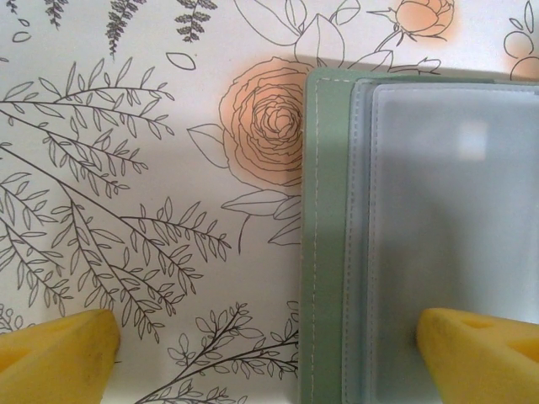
the card holder @ (328, 252) z distance from camera: 93 millimeters
L/R of the card holder @ (328, 252) w.r.t. gripper: right
